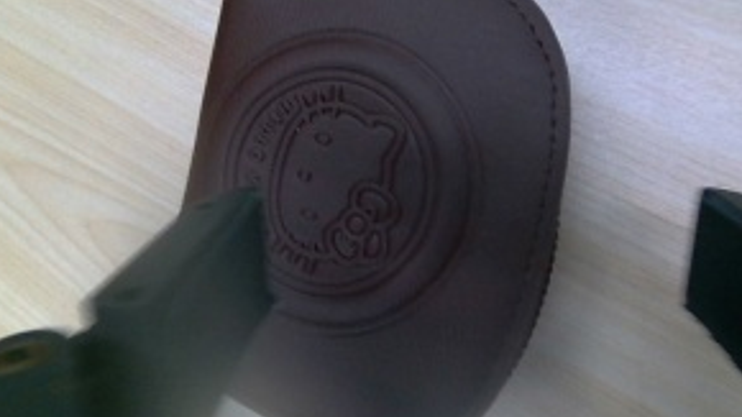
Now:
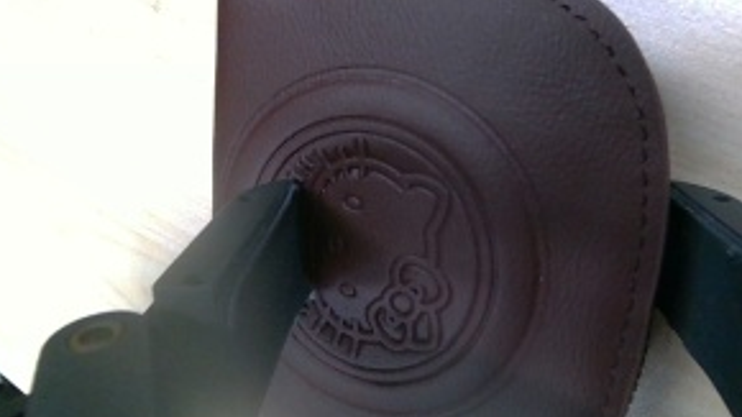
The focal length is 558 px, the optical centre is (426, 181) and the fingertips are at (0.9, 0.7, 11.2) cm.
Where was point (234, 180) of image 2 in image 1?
[220, 120]
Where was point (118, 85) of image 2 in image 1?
[99, 35]
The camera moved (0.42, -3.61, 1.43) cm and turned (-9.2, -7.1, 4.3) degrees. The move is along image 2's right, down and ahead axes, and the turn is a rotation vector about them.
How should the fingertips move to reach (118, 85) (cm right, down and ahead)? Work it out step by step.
Same point in image 1: (99, 35)
Lens distortion: small
Corrected for the turn = (99, 35) rotated by (9.2, 7.1, -4.3) degrees = (159, -30)
Parallax in y = -30 - 85 = -115 px
Pixels from centre = -30 - 181 = -211 px
Depth = (focal length × move down - pixels from centre × move ahead) / parallax = (558 × (-3.61) - (-211) × 1.43) / (-115) = (-2014.38 - (-301.73)) / (-115) = -1712.65 / (-115) = 14.9 cm
Right of the camera = (x - centre x) × depth / focal length = (118 - 426) × 14.9 / 558 = -8.2 cm
Down from the camera = (y - centre y) × depth / focal length = (85 - 181) × 14.9 / 558 = -2.6 cm
Offset = (right, down, depth) - fingertips = (-8.2, -2.6, 14.9) - (0.9, 0.7, 11.2) = (-9.1, -3.3, 3.7) cm
Between the fingers? no
